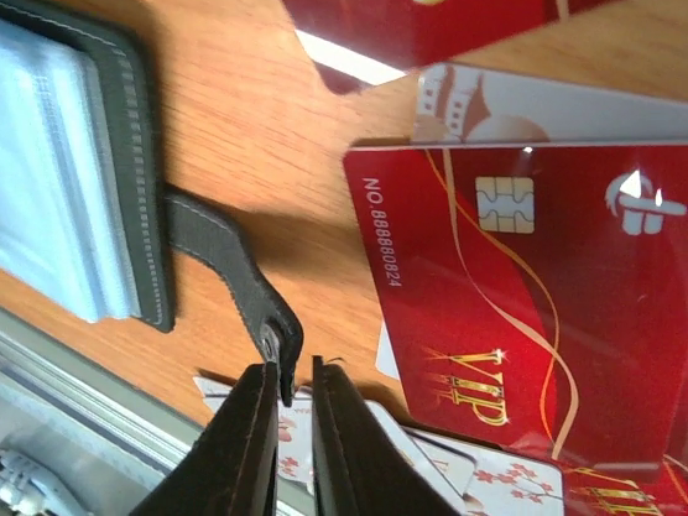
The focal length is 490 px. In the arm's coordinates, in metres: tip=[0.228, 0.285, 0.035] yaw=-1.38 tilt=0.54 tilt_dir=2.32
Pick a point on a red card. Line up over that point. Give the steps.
Red card: at (532, 265)
Where the gripper would land: (346, 293)
Gap right in the image ≈ 0.033 m
Gap up in the image ≈ 0.027 m
Image right, in the arm's axes = (cos(yaw), sin(yaw)) = (cos(-1.38), sin(-1.38)) = (0.190, -0.982)
Image up, in the arm's axes = (-sin(yaw), cos(yaw)) = (0.982, 0.190)
Move = gap right × image right + gap up × image up = 0.033 × (0.190, -0.982) + 0.027 × (0.982, 0.190) = (0.033, -0.027) m
Goal = tip + move = (0.228, 0.285) + (0.033, -0.027) = (0.261, 0.258) m
Length of the move = √(0.033² + (-0.027)²) = 0.043 m
Lined up before moving (within 0.02 m)? 0.043 ≥ 0.02, so no
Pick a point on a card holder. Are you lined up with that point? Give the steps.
Card holder: at (26, 119)
Where the gripper would land: (346, 293)
Gap right in the image ≈ -0.060 m
Gap up in the image ≈ 0.041 m
Image right, in the arm's axes = (cos(yaw), sin(yaw)) = (cos(-1.38), sin(-1.38)) = (0.190, -0.982)
Image up, in the arm's axes = (-sin(yaw), cos(yaw)) = (0.982, 0.190)
Move = gap right × image right + gap up × image up = -0.060 × (0.190, -0.982) + 0.041 × (0.982, 0.190) = (0.029, 0.067) m
Goal = tip + move = (0.228, 0.285) + (0.029, 0.067) = (0.257, 0.352) m
Length of the move = √(0.029² + 0.067²) = 0.073 m
Lined up (within 0.02 m)? 0.073 ≥ 0.02, so no
